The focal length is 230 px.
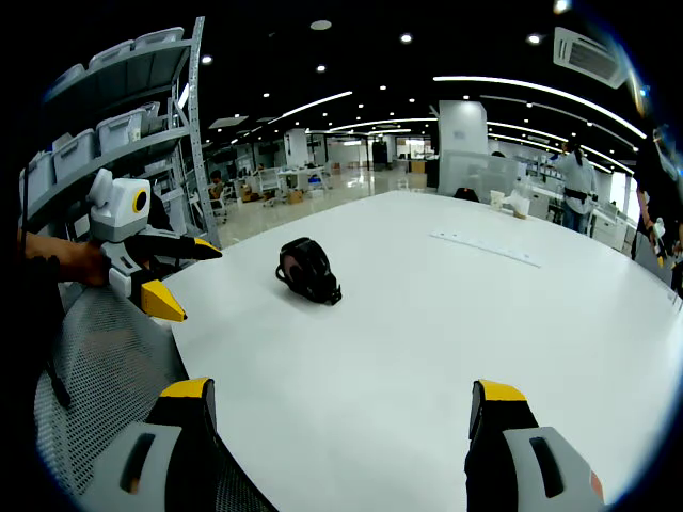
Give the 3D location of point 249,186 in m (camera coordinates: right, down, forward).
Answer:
(-2.307, -2.101, 4.819)

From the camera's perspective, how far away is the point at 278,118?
14.984ft

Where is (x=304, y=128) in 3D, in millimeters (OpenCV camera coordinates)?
(-1029, -3713, 4873)

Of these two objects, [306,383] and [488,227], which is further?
[488,227]

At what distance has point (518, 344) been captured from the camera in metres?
0.214

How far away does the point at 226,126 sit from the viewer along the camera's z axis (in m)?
4.259

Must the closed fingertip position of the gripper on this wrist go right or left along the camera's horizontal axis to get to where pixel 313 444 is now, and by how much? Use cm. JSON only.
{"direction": "left", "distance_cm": 3.1}

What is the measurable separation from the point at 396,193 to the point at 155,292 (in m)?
1.120

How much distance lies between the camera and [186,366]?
225 mm

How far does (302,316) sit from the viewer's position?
30.8 centimetres

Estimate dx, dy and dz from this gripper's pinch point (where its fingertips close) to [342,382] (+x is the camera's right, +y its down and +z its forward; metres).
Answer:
(-0.007, 0.049, 0.085)

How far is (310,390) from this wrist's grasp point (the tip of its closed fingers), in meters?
0.103

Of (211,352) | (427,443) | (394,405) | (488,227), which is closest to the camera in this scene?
(427,443)

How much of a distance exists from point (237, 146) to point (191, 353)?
6260 millimetres

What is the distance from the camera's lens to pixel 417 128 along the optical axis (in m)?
4.670

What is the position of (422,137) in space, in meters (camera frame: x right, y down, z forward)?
(1.943, -3.428, 4.700)

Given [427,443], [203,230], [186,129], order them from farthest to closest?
[203,230]
[186,129]
[427,443]

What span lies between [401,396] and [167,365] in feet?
0.963

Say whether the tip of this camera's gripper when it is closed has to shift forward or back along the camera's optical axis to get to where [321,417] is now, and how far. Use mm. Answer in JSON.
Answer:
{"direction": "forward", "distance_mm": 50}

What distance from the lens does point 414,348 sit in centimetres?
24.0

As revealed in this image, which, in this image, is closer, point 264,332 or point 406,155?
point 264,332

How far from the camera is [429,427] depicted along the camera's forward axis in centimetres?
15.5

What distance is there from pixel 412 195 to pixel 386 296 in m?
0.836

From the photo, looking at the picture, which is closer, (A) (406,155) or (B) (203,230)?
(B) (203,230)

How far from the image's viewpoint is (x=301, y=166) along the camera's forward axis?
196.06 inches

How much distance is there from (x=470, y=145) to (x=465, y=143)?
0.116 m

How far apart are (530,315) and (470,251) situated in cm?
22.7
